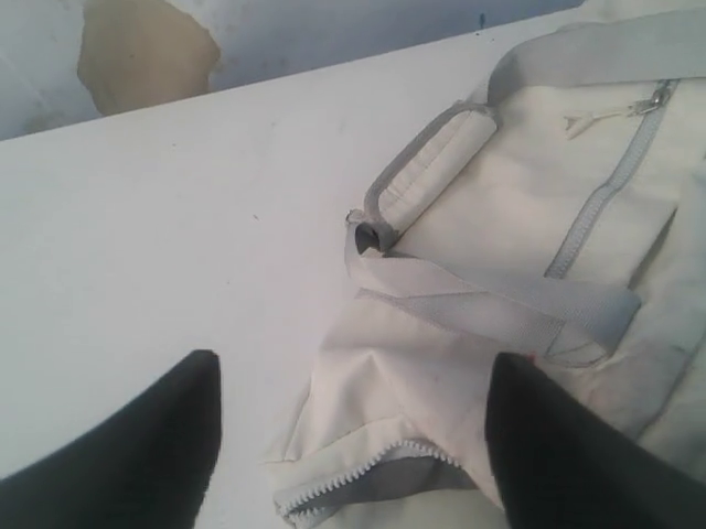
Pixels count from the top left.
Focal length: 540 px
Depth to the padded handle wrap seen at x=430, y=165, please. Close to 39.2cm.
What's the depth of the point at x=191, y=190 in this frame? 43.0cm or so.
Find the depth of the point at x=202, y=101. Approximately 48.2cm.
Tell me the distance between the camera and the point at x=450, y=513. Looks like 28.2cm.
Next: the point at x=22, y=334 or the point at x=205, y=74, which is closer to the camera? the point at x=22, y=334
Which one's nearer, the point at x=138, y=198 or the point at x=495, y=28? Looks like the point at x=138, y=198.
